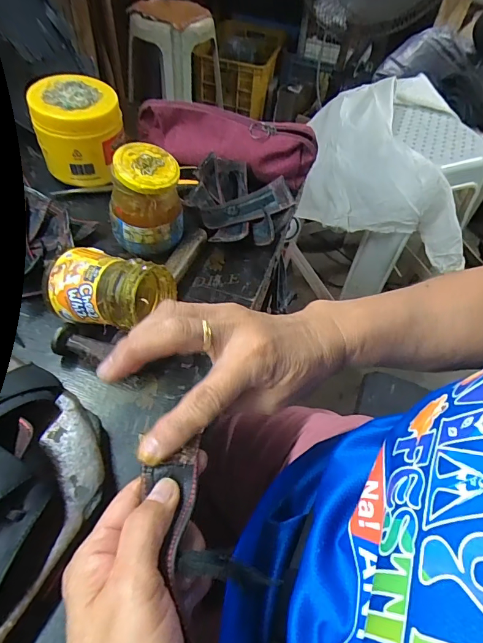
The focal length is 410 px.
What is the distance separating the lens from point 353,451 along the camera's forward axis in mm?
272

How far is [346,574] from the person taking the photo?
0.228 meters

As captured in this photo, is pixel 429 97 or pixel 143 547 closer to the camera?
pixel 143 547

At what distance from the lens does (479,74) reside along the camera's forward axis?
105.2cm

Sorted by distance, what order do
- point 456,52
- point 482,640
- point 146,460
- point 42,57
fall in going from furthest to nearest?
1. point 456,52
2. point 42,57
3. point 146,460
4. point 482,640

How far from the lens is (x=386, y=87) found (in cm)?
89.9

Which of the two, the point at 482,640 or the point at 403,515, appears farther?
the point at 403,515

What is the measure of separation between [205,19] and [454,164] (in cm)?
113.1

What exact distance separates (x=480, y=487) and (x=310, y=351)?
122 millimetres

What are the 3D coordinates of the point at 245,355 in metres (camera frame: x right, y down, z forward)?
(0.002, 0.020, 0.239)

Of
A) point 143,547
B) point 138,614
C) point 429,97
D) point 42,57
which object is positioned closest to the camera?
point 138,614

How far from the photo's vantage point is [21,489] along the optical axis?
9.76 inches

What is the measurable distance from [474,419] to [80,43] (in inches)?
60.45

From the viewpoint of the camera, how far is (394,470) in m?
0.210

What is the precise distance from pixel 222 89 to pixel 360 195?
1.414 meters

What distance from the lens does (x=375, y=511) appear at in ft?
0.740

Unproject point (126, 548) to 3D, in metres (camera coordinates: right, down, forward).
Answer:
(-0.053, 0.105, 0.190)

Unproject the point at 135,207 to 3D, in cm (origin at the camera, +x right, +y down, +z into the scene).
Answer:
(-10.0, -10.7, 38.7)

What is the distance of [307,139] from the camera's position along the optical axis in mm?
493

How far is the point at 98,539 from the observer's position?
20.2cm

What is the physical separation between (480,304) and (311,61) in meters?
2.111

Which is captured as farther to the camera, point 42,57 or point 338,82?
point 338,82

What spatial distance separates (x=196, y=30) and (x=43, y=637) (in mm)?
1741
